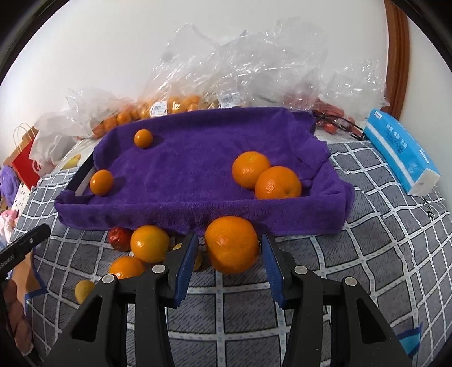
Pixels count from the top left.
### Quick check: how far is the big orange at (232,244) from the purple towel-lined tray at (198,175) in cm? Leave out the unit.
11.5

### Quick check: width of the big orange in cm? Leave out the unit.
3.5

